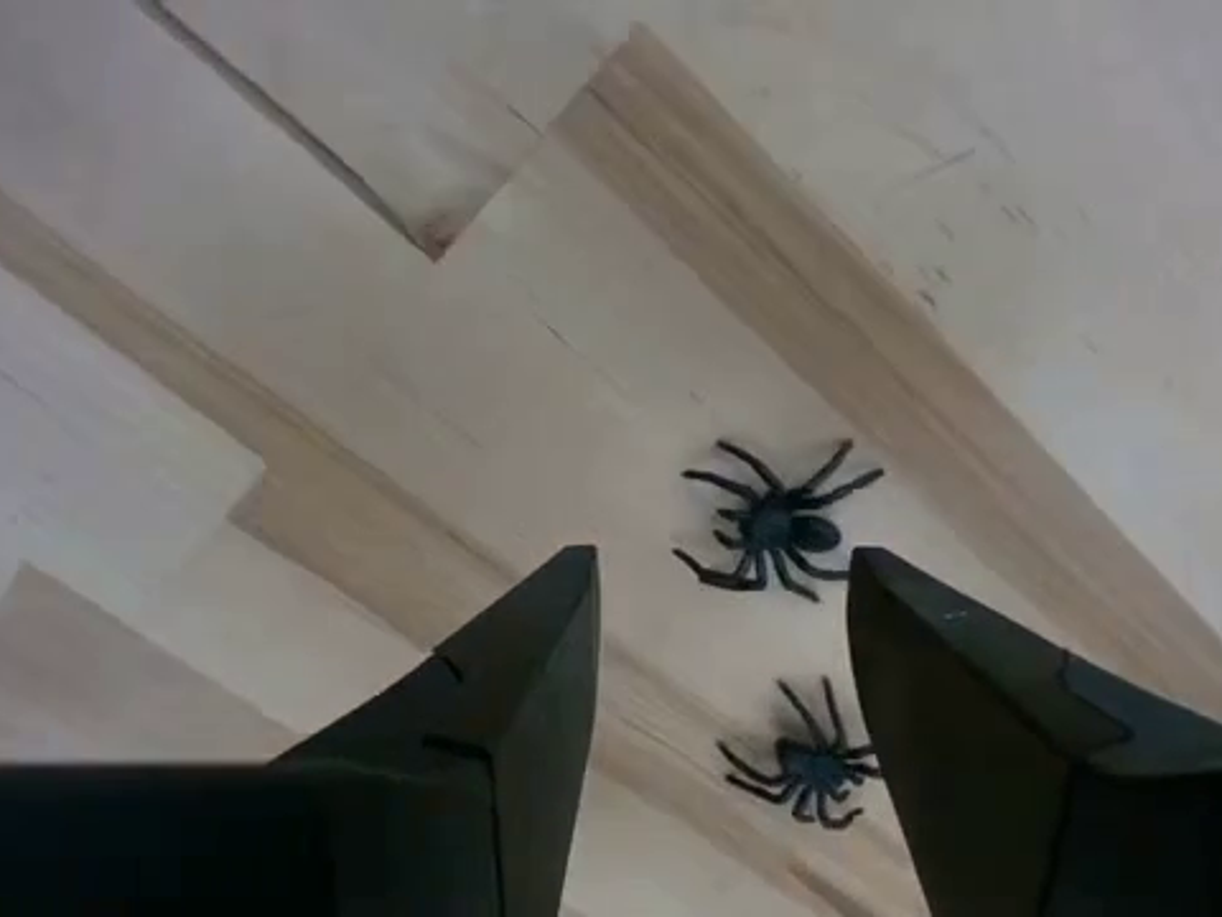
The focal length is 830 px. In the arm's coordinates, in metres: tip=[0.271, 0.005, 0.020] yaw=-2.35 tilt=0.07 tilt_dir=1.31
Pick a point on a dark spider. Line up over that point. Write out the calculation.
Dark spider: pixel (785, 533)
Spot straight below the gripper: (741, 503)
Offset right in the image ≈ 0.008 m
Offset up in the image ≈ -0.005 m
Image right, in the arm's axes = (cos(yaw), sin(yaw)) = (cos(-2.35), sin(-2.35)) = (-0.703, -0.711)
Image up, in the arm's axes = (-sin(yaw), cos(yaw)) = (0.711, -0.703)
Move = offset right * image right + offset up * image up = 0.008 * (-0.703, -0.711) + (-0.005) * (0.711, -0.703) = (-0.009, -0.002) m
Goal = tip + move = (0.271, 0.005) + (-0.009, -0.002) = (0.262, 0.003) m
Distance to move = sqrt((-0.009)^2 + (-0.002)^2) = 0.009 m
Already lined up (within 0.02 m)? 0.009 < 0.02, so yes
